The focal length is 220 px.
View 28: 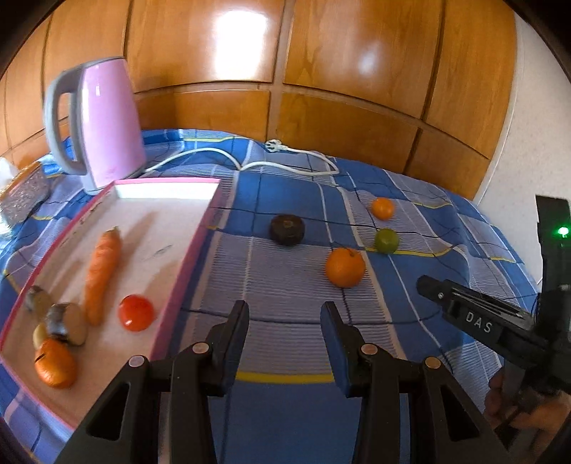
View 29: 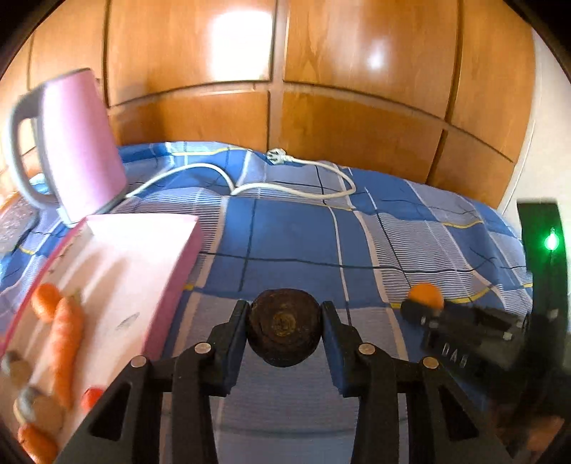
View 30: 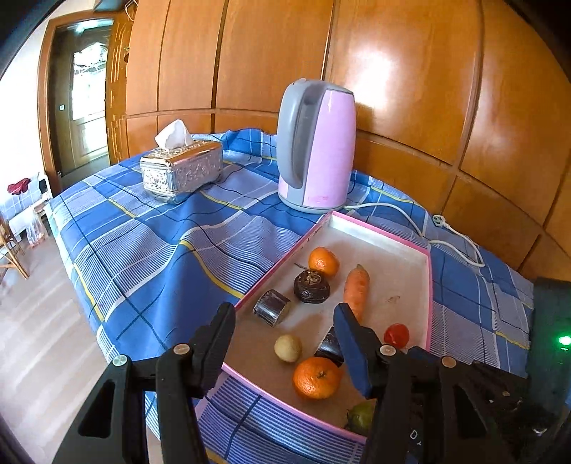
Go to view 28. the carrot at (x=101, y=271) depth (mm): 147
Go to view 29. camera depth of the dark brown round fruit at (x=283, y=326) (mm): 102
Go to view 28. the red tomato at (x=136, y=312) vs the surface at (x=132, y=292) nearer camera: red tomato at (x=136, y=312)
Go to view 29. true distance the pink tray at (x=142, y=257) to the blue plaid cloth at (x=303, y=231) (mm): 177
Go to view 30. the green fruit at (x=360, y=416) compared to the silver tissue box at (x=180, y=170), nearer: green fruit
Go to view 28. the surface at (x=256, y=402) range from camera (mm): 118
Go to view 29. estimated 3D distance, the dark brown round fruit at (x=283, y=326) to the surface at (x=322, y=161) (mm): 358
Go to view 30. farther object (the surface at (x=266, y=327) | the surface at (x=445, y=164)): surface at (x=445, y=164)
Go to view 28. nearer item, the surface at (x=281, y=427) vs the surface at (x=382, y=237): surface at (x=281, y=427)
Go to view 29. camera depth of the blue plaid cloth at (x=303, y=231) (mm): 242
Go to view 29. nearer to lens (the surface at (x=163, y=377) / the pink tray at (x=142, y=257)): surface at (x=163, y=377)
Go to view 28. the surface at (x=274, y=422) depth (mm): 108
